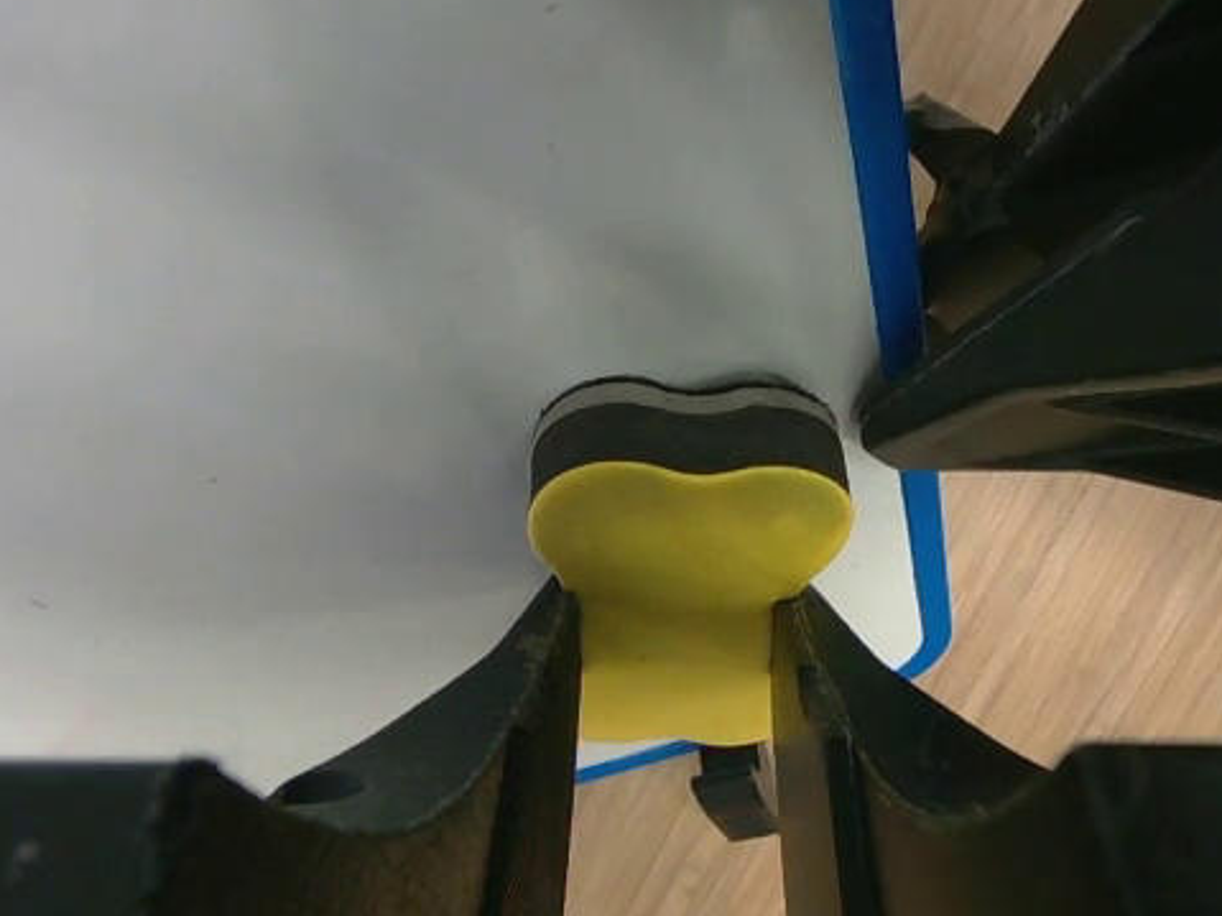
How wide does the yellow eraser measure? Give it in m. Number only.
0.035
